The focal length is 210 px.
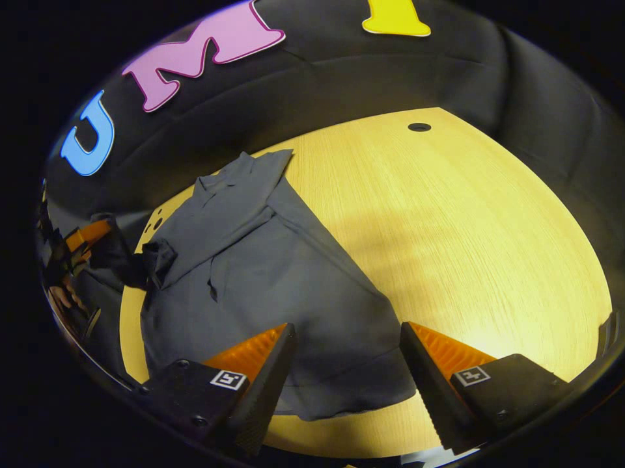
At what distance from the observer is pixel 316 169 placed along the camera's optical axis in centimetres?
40.2

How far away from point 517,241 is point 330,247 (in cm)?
25.0

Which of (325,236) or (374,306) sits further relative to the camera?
(325,236)

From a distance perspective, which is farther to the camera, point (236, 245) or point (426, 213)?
point (236, 245)

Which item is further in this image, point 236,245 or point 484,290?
point 236,245

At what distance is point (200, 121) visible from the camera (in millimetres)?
391

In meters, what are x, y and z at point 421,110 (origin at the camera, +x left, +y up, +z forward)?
(-0.290, 0.406, 0.432)

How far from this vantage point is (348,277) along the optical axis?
236 mm

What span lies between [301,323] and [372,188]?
24.5 cm

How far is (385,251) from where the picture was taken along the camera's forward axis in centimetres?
24.1

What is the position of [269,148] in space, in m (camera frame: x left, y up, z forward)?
(0.129, 0.277, 0.546)

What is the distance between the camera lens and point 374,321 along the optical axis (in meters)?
0.190

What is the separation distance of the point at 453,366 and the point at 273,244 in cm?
28.7

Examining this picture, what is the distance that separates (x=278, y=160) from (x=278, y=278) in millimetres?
309

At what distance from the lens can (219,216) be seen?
0.423m

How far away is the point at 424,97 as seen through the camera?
0.392m

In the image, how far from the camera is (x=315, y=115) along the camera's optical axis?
460mm
